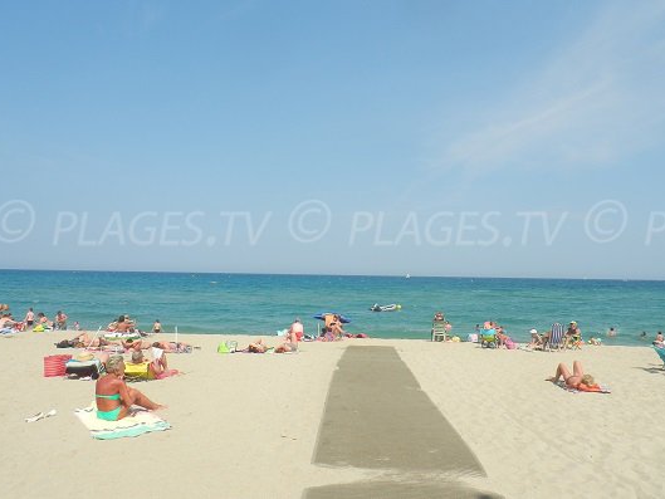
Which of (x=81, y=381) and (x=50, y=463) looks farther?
(x=81, y=381)

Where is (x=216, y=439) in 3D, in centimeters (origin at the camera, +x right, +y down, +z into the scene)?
(-157, 258, 713)

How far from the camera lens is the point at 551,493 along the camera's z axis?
215 inches

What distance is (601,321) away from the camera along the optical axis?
121 feet

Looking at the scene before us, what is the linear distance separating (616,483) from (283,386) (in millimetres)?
6727

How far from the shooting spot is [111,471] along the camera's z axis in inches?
230

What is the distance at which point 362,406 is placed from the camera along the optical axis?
8847mm

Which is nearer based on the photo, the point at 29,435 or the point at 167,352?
the point at 29,435

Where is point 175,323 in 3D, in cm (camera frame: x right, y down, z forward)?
(-946, 449, 3167)

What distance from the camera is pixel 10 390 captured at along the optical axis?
10.2 m

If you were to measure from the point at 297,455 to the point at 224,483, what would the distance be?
1.11m

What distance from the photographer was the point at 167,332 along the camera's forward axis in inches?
1069

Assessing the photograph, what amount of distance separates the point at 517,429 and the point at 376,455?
291 centimetres

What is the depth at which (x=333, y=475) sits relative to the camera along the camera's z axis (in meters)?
5.63

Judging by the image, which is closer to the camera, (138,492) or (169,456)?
(138,492)

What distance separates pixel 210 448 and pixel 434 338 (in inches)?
681

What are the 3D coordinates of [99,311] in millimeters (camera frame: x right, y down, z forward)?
(-17696, 4716, 40183)

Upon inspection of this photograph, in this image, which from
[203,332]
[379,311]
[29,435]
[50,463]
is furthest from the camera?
[379,311]

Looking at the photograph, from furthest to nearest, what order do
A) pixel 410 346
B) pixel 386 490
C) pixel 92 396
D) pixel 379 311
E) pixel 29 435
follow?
1. pixel 379 311
2. pixel 410 346
3. pixel 92 396
4. pixel 29 435
5. pixel 386 490

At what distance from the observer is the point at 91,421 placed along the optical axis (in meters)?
7.65

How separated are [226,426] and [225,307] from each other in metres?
37.9

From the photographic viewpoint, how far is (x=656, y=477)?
6.07 meters

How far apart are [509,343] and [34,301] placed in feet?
147
